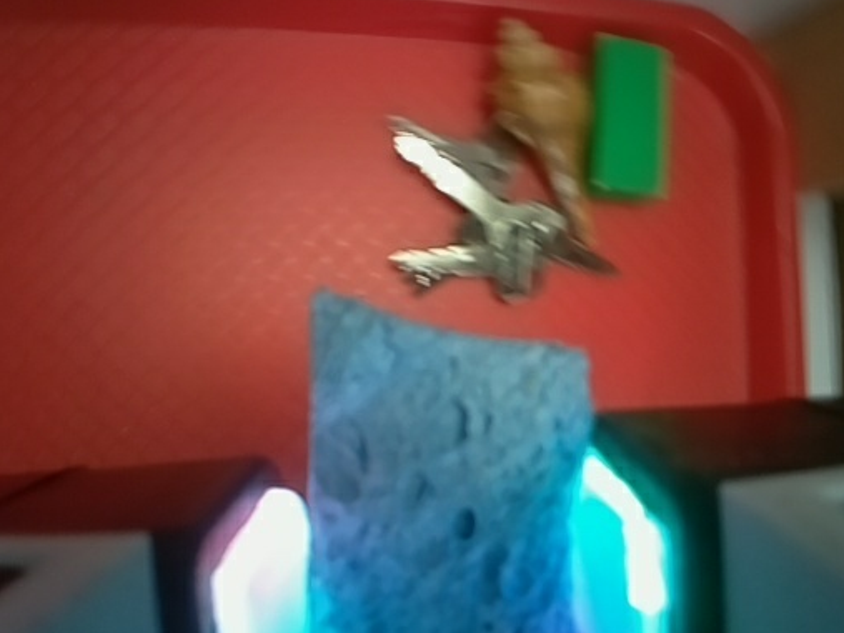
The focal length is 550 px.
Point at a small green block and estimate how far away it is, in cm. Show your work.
Position in the image: (631, 102)
Edge pixels: (626, 198), (632, 41)
Apparent span = √((632 − 626)² + (198 − 41)²) = 157 px
Real span ≈ 6.1 cm
Distance from the camera = focal length × real span / apparent span = 550 × 6.1 / 157 = 21.4 cm
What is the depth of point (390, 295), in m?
0.195
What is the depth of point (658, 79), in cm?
20.7
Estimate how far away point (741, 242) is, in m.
0.229
